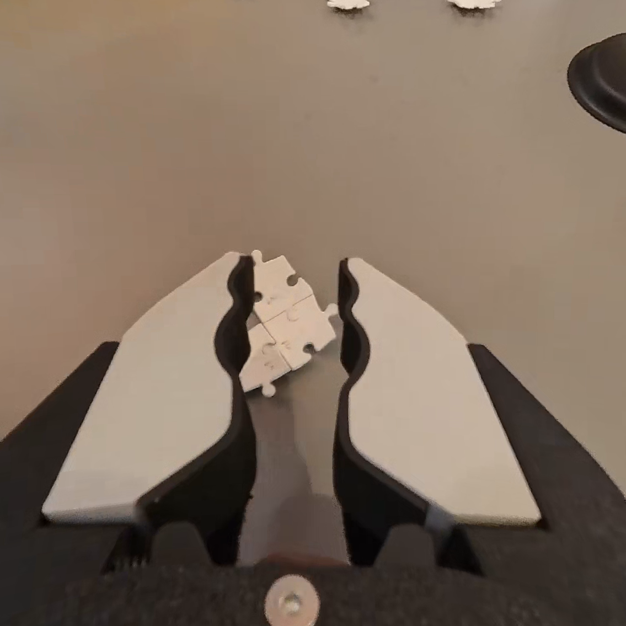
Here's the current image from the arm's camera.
distance camera the spot at column 333, row 353
Answer in centimeters. Use a full sentence.
Answer: The range from the camera to the spot at column 333, row 353 is 20.4 centimeters.
how far between the spot at column 346, row 182 and the spot at column 159, row 204
Answer in centimeters. Use a full sentence.
Answer: The spot at column 346, row 182 and the spot at column 159, row 204 sit about 10.4 centimeters from each other.
What's the camera depth reading for the spot at column 617, row 319? Answer in centimeters. Use a full sentence.
Answer: Looking through the camera, the spot at column 617, row 319 is about 21.4 centimeters away.
Camera-to-spot at column 346, row 182 range? Answer in centimeters. Use a full sentence.
Answer: The spot at column 346, row 182 appears at a camera distance of 24.7 centimeters.
